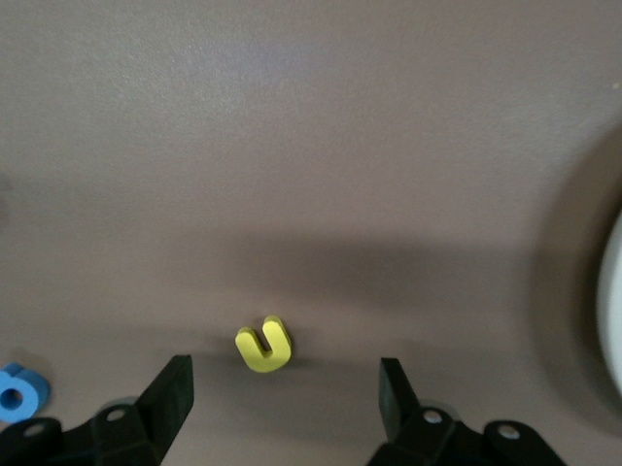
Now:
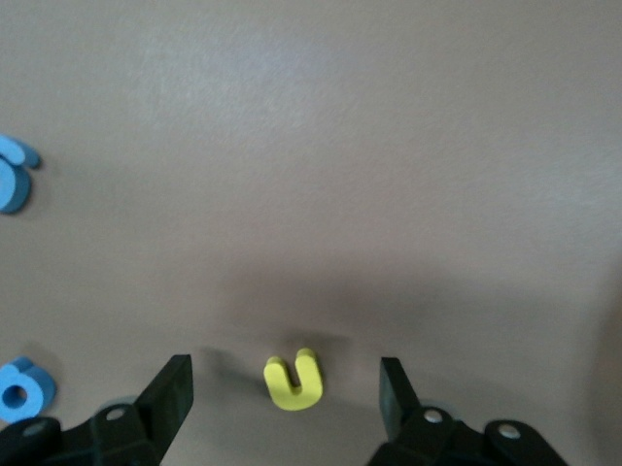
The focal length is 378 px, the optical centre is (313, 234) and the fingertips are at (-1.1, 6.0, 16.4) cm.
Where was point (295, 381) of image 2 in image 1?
[265, 346]
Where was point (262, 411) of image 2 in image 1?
[240, 375]
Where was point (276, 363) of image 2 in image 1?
[246, 332]
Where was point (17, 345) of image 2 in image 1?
[4, 352]
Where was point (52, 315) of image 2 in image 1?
[33, 320]
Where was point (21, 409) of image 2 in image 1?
[19, 409]
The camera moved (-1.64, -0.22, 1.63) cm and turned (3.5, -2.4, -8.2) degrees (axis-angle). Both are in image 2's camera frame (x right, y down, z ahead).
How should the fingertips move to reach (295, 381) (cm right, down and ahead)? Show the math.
In image 1: (265, 346)
Lens distortion: small
Without the rotation = (265, 346) rotated by (-3.5, 2.4, 8.2) degrees = (263, 364)
Parallax in x = 263 - 295 = -32 px
Pixels from centre = 263 - 313 = -50 px
Depth = (focal length · move right - pixels from centre · move ahead) / parallax = (378 · (-1.64) - (-50) · 1.63) / (-32) = (-619.92 - (-81.5)) / (-32) = -538.42 / (-32) = 16.8 cm
Right of the camera = (x - centre x) · depth / focal length = (295 - 313) · 16.8 / 378 = -0.8 cm
Down from the camera = (y - centre y) · depth / focal length = (381 - 234) · 16.8 / 378 = 6.5 cm
Offset = (right, down, depth) - fingertips = (-0.8, 6.5, 16.8) - (-1.1, 6.0, 16.4) = (0.3, 0.5, 0.4) cm
Would closing now pinch that exact spot? yes
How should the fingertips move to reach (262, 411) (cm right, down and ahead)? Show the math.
In image 1: (240, 375)
Lens distortion: small
Without the rotation = (240, 375) rotated by (-3.5, 2.4, 8.2) degrees = (233, 390)
Parallax in x = 233 - 262 = -29 px
Pixels from centre = 233 - 313 = -80 px
Depth = (focal length · move right - pixels from centre · move ahead) / parallax = (378 · (-1.64) - (-80) · 1.63) / (-29) = (-619.92 - (-130.4)) / (-29) = -489.52 / (-29) = 16.9 cm
Right of the camera = (x - centre x) · depth / focal length = (262 - 313) · 16.9 / 378 = -2.3 cm
Down from the camera = (y - centre y) · depth / focal length = (411 - 234) · 16.9 / 378 = 7.9 cm
Offset = (right, down, depth) - fingertips = (-2.3, 7.9, 16.9) - (-1.1, 6.0, 16.4) = (-1.2, 1.9, 0.5) cm
Would closing now pinch that exact spot? no
